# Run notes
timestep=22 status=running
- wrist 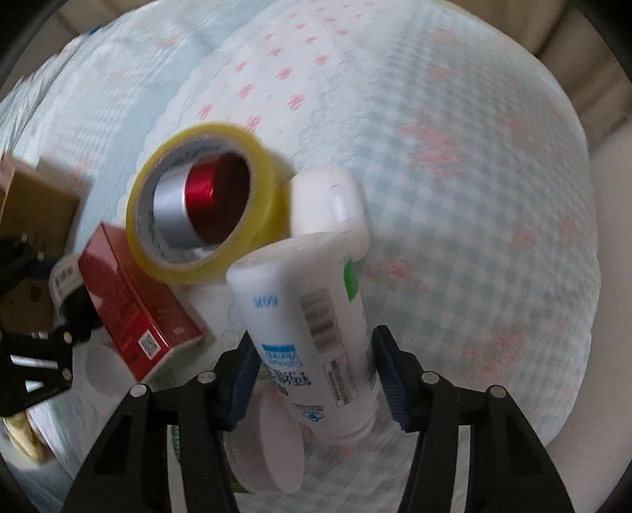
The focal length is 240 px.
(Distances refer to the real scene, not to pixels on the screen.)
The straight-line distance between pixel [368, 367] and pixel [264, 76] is 215 mm.
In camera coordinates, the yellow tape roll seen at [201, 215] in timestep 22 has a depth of 102 mm.
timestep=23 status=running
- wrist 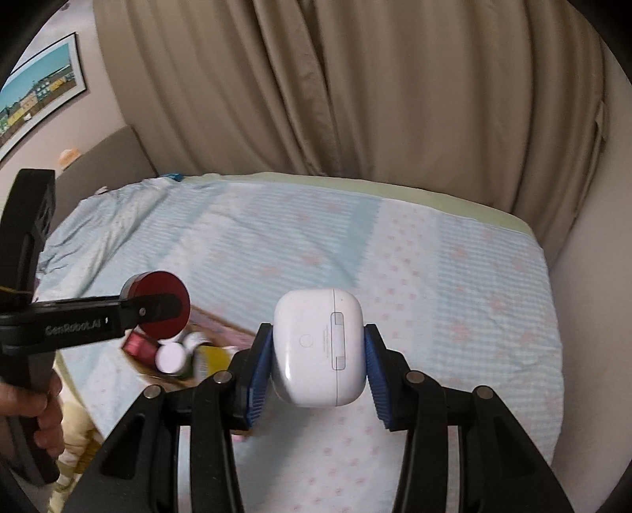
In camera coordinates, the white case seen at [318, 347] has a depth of 102 mm.
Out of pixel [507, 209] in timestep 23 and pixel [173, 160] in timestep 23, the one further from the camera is pixel [173, 160] in timestep 23.
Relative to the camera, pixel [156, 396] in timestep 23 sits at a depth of 60 mm.
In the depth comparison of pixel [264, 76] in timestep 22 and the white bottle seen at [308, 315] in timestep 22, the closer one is the white bottle seen at [308, 315] in timestep 22.
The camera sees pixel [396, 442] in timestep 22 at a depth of 122 mm.
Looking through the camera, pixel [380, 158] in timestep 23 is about 715 mm away.
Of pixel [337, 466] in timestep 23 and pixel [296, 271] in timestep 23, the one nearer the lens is pixel [337, 466] in timestep 23.
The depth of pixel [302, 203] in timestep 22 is 131 mm.
